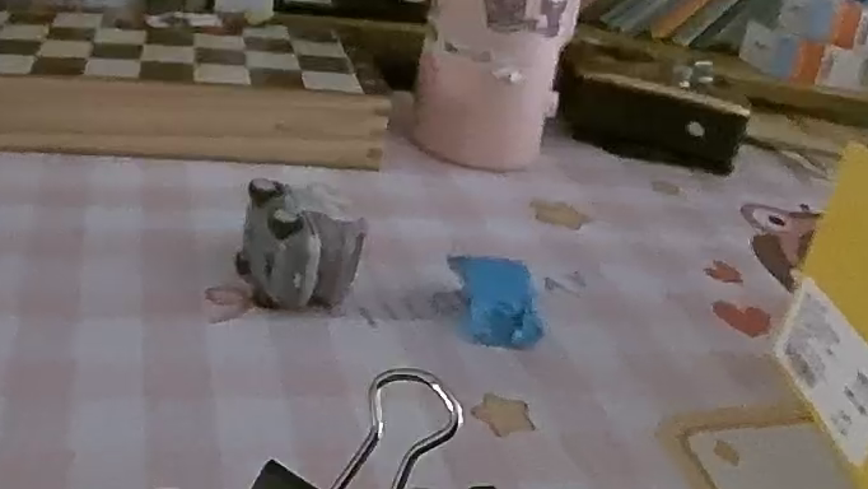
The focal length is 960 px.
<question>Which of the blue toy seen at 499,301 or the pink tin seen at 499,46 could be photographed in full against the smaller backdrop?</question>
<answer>The blue toy</answer>
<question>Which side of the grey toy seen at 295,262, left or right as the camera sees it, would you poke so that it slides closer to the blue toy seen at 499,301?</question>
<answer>Left</answer>
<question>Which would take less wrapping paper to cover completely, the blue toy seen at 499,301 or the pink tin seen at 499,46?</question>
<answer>The blue toy</answer>
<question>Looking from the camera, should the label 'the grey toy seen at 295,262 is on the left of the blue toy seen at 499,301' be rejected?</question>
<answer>No</answer>
